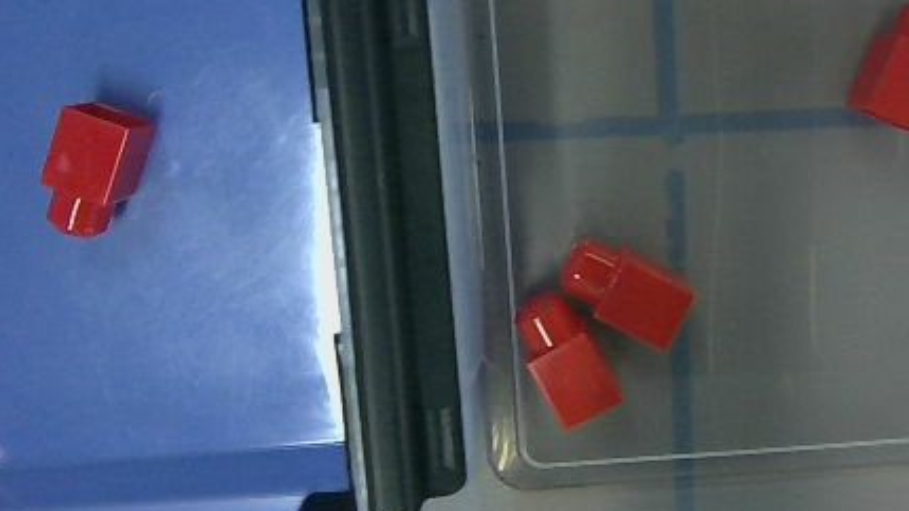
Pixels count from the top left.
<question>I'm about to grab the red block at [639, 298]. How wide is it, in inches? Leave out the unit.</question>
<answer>1.3</answer>
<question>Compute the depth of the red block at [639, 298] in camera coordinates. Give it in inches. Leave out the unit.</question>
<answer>17.1</answer>
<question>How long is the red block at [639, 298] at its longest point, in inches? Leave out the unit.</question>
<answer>2.2</answer>
